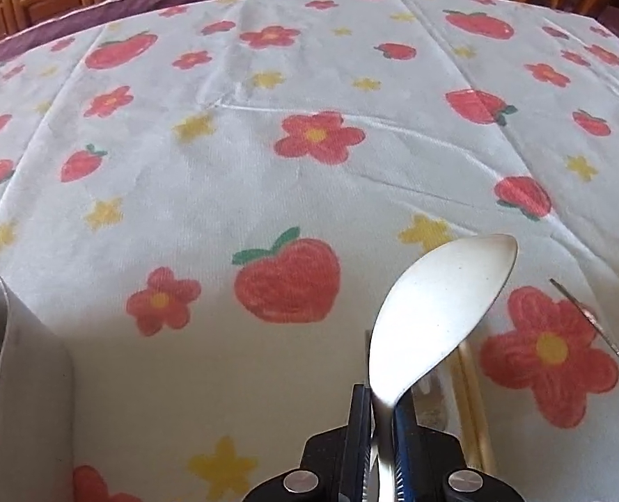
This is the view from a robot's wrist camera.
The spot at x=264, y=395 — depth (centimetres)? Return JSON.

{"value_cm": 16.1}

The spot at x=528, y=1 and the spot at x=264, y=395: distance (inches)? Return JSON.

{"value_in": 27.4}

